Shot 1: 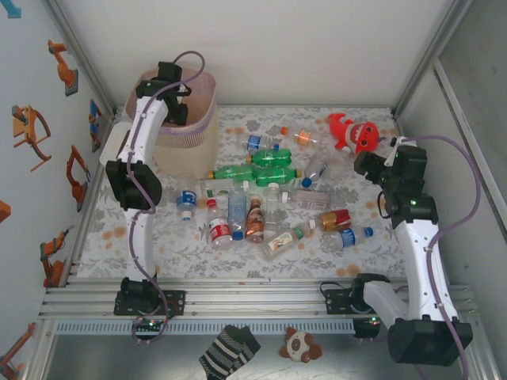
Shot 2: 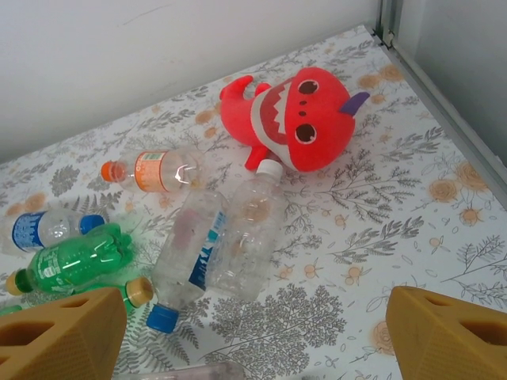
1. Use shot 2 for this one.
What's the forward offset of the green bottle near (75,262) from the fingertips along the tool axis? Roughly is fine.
225 mm
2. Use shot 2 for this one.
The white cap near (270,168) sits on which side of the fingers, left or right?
right
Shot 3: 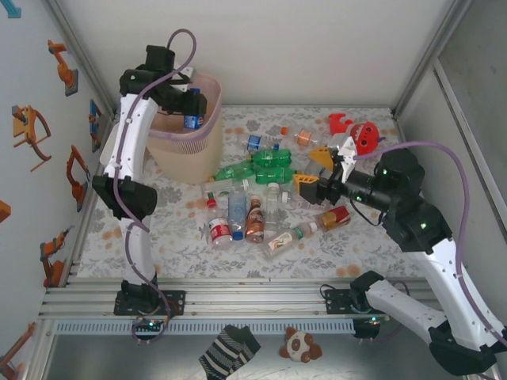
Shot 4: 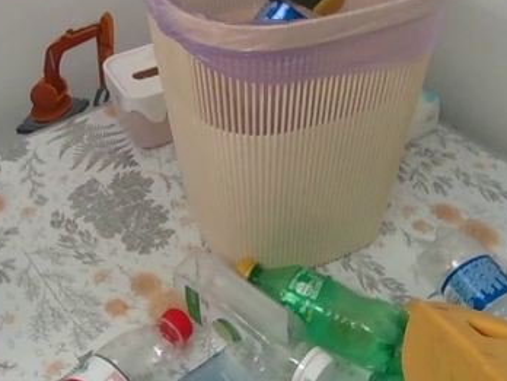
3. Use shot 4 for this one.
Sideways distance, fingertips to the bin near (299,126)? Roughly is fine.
88 mm to the right
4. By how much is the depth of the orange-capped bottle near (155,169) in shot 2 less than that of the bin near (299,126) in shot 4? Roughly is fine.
62 mm
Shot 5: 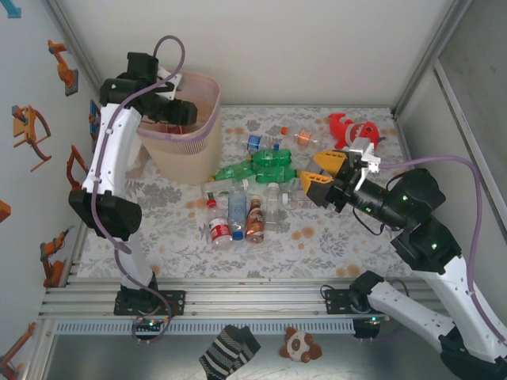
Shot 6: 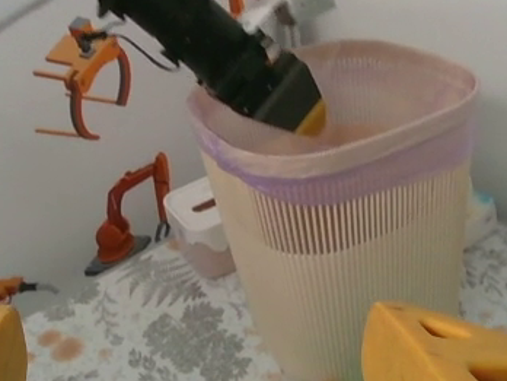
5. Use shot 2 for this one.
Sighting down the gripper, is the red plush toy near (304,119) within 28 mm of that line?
no
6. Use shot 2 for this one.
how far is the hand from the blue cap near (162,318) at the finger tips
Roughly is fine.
267 mm
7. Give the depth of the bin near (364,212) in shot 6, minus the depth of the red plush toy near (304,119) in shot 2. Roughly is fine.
133 mm
